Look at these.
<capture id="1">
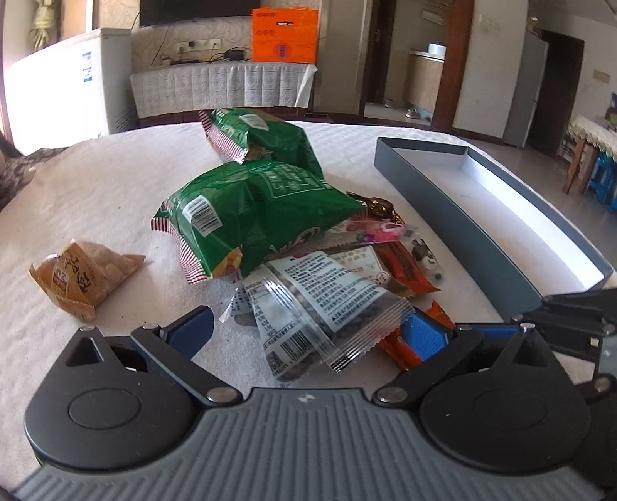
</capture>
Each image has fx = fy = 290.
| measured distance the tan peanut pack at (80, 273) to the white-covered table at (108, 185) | 22.4 cm |
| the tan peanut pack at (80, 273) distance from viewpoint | 14.9 cm |
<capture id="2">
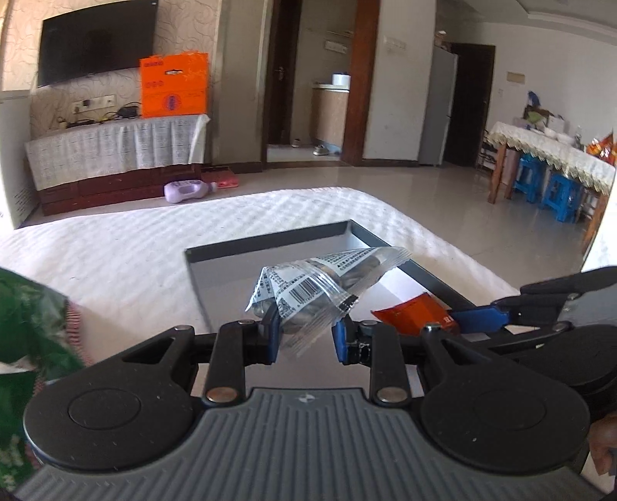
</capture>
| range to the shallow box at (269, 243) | 27.1 cm |
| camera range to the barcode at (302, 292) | 13.8 cm |
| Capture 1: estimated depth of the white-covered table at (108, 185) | 31.4 cm |
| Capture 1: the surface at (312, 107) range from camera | 222.4 cm |
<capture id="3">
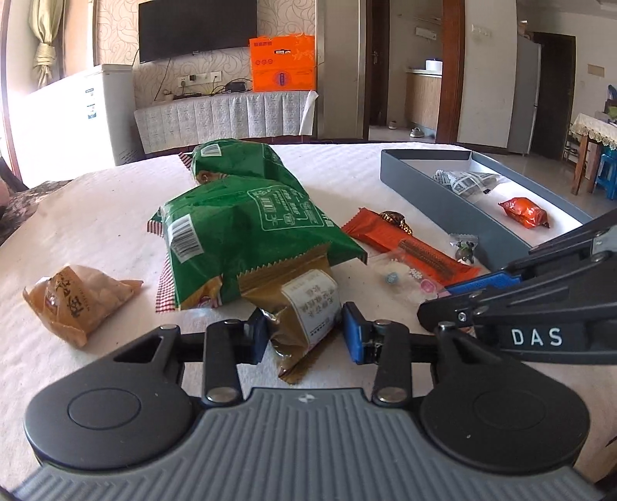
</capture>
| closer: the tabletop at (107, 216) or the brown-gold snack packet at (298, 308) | The brown-gold snack packet |
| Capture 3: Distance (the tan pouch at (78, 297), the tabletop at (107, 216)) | 21.4 cm |
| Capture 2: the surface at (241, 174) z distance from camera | 226.8 cm |
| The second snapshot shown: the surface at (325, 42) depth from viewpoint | 314.5 cm |
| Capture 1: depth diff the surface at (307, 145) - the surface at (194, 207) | 11.0 cm |
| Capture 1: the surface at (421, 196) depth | 29.6 cm |
